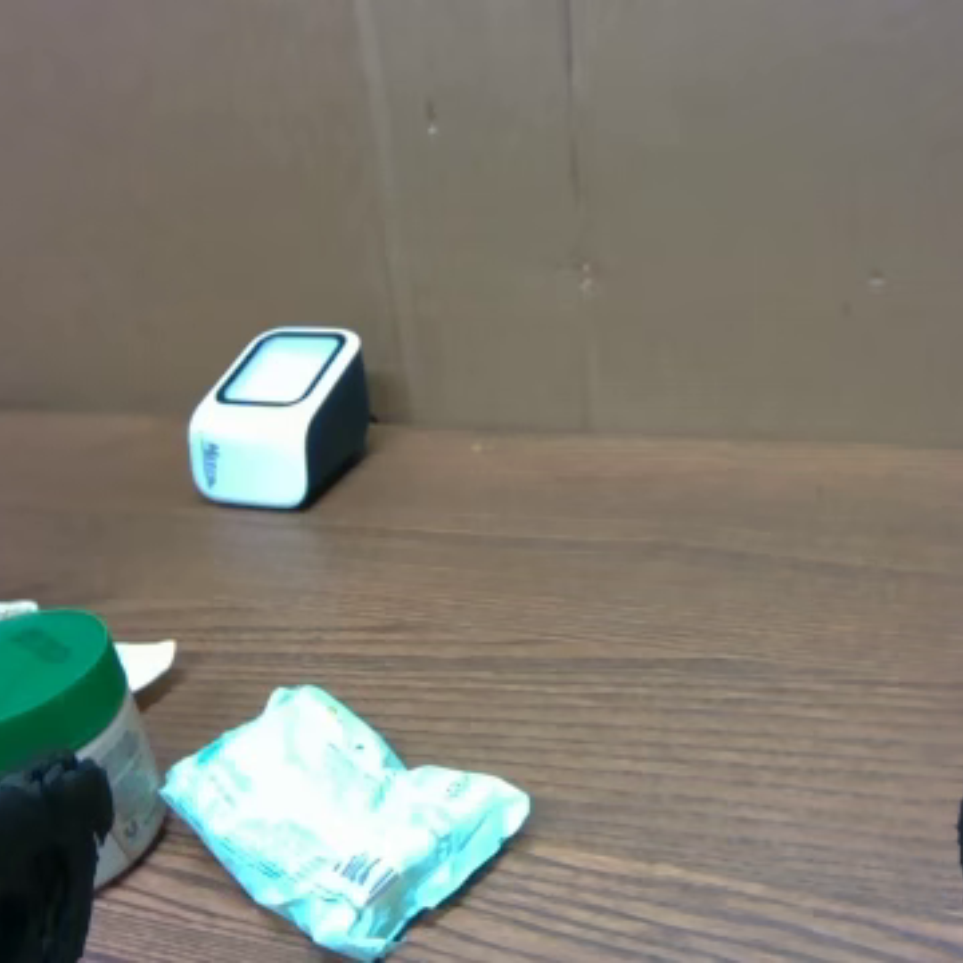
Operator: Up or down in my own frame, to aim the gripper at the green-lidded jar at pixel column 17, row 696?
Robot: down
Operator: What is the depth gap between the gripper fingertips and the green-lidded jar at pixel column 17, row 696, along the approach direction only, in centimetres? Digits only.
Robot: 15.1
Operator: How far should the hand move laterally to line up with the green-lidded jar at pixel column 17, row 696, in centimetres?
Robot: left: 17.3
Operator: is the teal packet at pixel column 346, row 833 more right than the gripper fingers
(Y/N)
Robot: N
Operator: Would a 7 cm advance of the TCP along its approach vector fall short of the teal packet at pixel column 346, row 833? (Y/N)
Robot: Y
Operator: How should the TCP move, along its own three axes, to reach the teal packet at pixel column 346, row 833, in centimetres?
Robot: left: 7.0; down: 16.2; forward: 14.6
